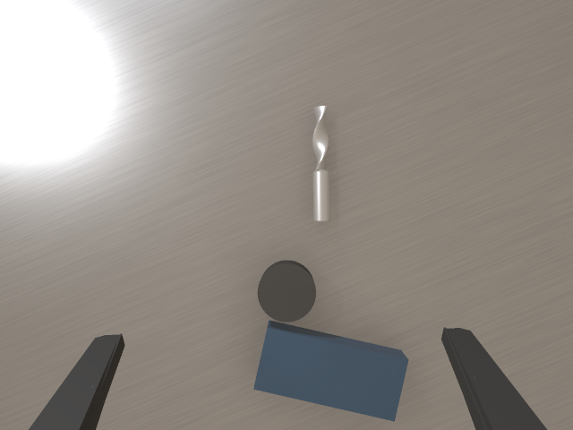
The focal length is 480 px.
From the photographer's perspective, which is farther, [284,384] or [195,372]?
[195,372]

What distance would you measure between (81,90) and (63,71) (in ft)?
0.067

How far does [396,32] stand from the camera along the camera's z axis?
36.7cm

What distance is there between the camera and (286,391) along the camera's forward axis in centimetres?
34.6

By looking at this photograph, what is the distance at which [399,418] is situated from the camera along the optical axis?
370 millimetres

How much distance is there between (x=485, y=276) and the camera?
36.8 cm

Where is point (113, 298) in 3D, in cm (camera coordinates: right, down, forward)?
(-13.4, 6.5, 37.1)

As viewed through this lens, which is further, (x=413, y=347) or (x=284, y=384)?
(x=413, y=347)

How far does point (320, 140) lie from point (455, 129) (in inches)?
4.12

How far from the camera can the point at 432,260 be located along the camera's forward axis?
369 millimetres

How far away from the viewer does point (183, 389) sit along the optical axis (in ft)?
1.218

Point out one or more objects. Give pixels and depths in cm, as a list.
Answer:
- block (331, 370): 34.6 cm
- cap (286, 291): 34.5 cm

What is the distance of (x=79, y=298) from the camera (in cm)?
37.2

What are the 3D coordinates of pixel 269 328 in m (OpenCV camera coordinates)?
(-0.012, 0.082, 0.346)

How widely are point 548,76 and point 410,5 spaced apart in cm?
11.8

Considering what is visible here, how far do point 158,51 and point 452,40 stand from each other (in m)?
0.226

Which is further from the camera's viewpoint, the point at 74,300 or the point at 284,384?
the point at 74,300

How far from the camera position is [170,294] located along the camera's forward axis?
371 mm
